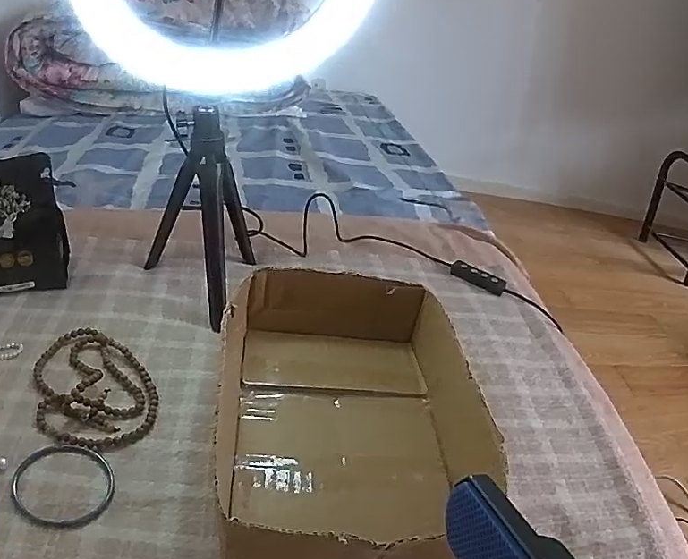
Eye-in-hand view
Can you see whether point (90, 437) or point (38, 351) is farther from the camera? The farther one is point (38, 351).
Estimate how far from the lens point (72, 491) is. It's 12.4 in away.
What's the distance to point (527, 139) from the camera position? 76.5 in or so.
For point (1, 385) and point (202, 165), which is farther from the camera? Point (202, 165) sits farther back.
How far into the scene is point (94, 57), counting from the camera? That's 43.9 in.
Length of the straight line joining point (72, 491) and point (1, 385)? 5.4 in or so.
